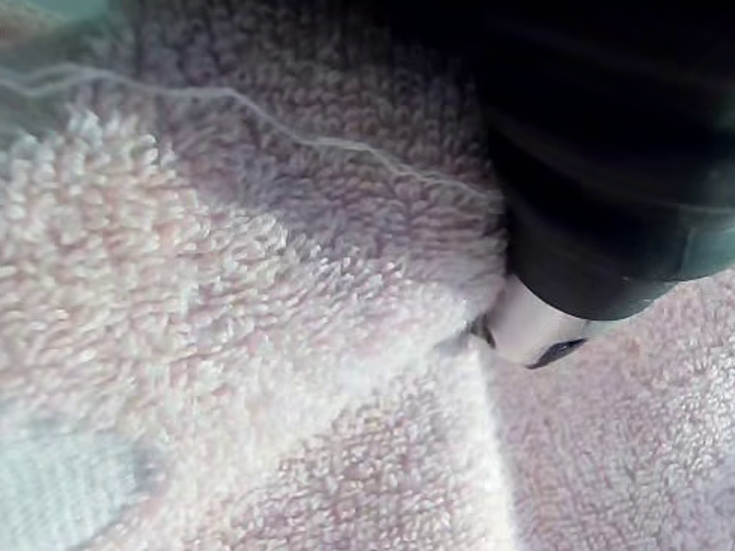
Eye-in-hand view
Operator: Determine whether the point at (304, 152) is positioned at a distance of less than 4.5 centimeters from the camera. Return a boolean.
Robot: False
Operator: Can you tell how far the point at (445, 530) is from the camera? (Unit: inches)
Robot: It's 3.3 inches away.
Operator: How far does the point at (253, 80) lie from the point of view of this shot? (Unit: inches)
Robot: 2.6 inches, roughly.
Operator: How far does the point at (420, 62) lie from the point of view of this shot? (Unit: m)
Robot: The point at (420, 62) sits about 0.071 meters away.
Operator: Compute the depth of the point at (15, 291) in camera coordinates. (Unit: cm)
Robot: Depth: 6.4 centimeters.
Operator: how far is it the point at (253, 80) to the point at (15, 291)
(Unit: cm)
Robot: ~4.2 centimeters
